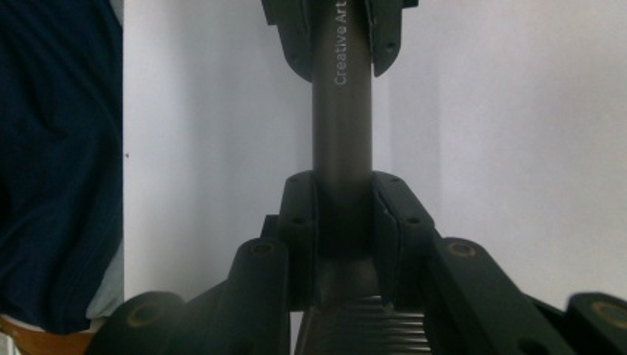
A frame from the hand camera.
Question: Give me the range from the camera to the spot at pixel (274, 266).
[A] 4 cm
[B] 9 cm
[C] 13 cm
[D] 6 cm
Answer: D

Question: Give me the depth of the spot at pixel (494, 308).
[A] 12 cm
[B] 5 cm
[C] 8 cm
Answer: B

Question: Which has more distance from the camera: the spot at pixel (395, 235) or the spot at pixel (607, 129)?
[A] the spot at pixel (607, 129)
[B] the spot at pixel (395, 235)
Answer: A

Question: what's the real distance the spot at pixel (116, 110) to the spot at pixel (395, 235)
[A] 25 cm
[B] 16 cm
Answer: A

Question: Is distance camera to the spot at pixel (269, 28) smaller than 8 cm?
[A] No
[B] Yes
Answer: A

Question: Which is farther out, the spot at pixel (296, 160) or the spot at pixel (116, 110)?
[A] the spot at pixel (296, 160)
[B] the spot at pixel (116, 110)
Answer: B

